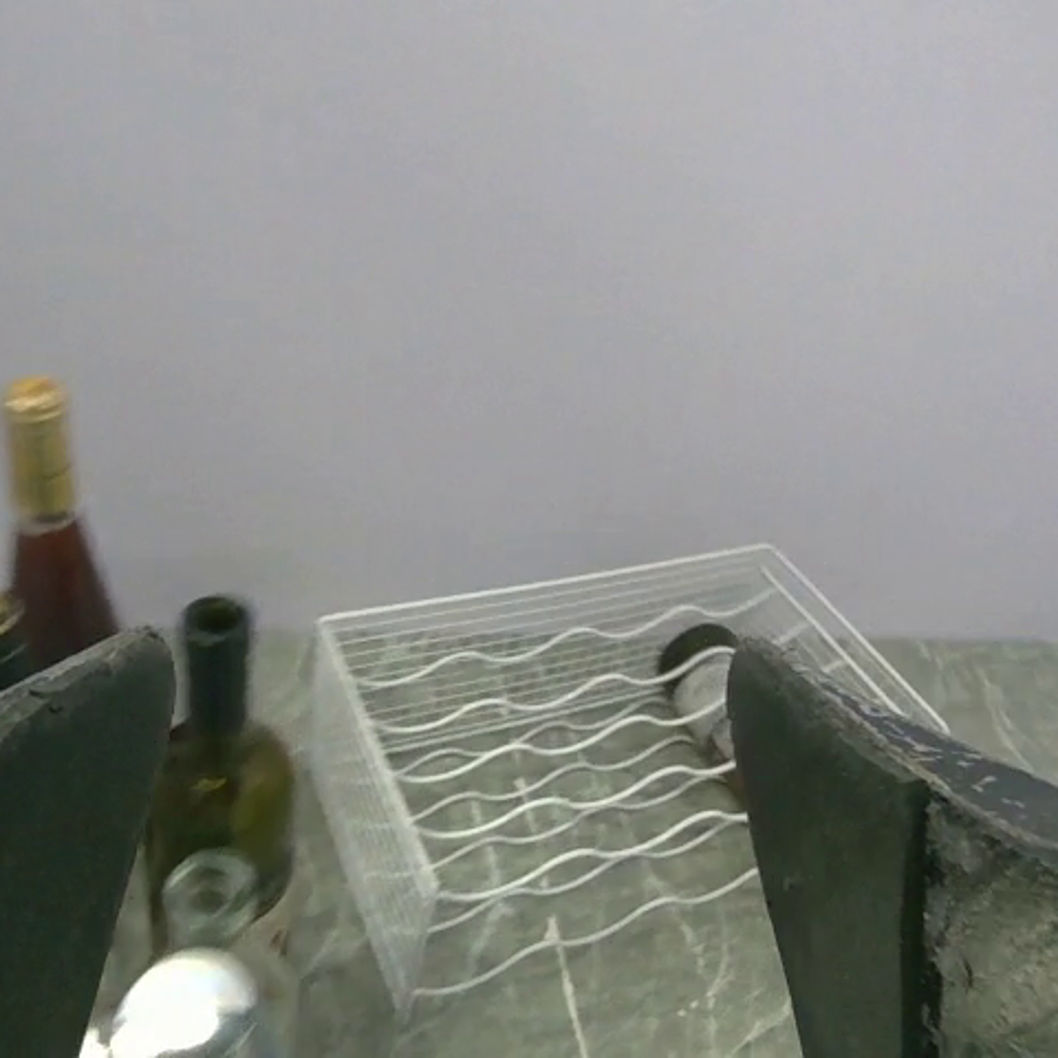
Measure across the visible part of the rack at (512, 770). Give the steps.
Physical size ~ 24.4 cm
Edges: (571, 577), (681, 907)
Size in the image = sqrt((681 - 571)**2 + (907 - 577)**2) = 348 px
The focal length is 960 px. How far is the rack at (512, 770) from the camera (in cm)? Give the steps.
Distance = focal length * physical size / size in the image = 960 * 24.4 / 348 = 67.3 cm
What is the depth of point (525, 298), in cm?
66.4
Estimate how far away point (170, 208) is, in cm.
59.1
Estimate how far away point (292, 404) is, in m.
0.686
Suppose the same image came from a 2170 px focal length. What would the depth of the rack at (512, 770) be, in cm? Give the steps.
Distance = focal length * physical size / size in the image = 2170 * 24.4 / 348 = 152.1 cm
